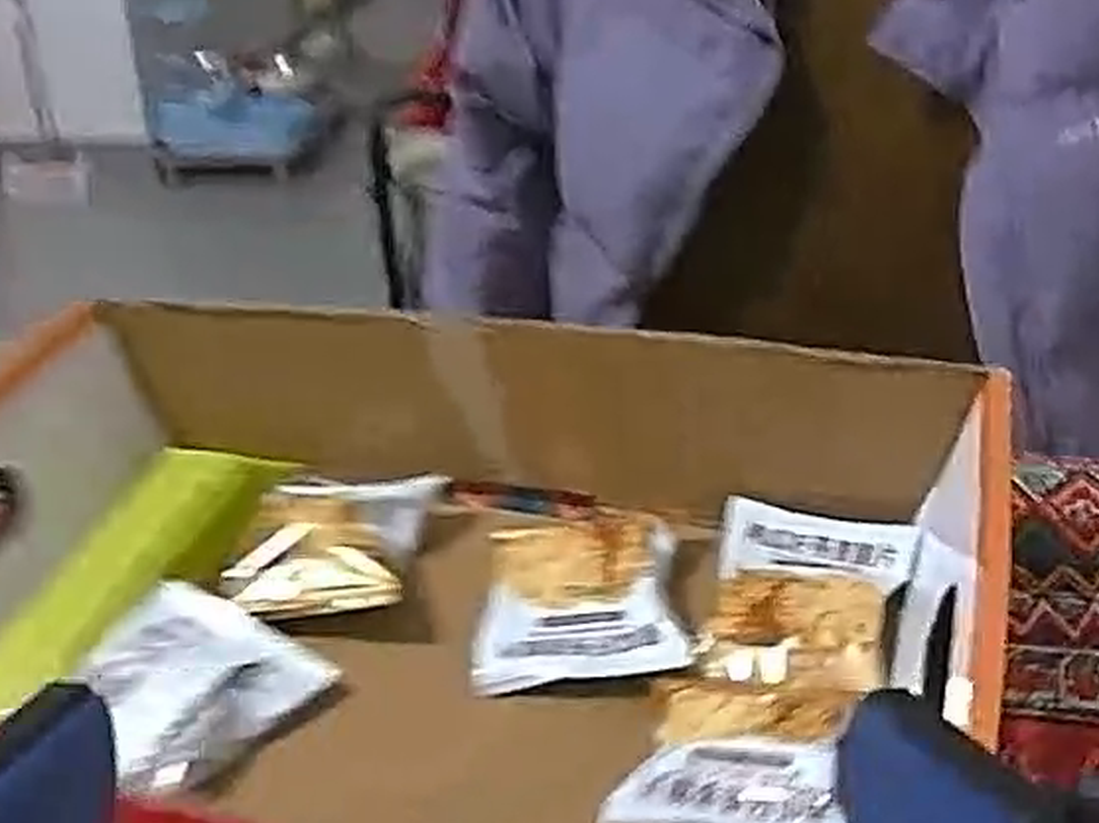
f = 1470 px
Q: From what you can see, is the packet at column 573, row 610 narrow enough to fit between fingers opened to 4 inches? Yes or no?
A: Yes
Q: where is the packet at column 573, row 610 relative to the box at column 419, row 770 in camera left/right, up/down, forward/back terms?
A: 1.8 inches right, 1.6 inches up, 1.5 inches forward
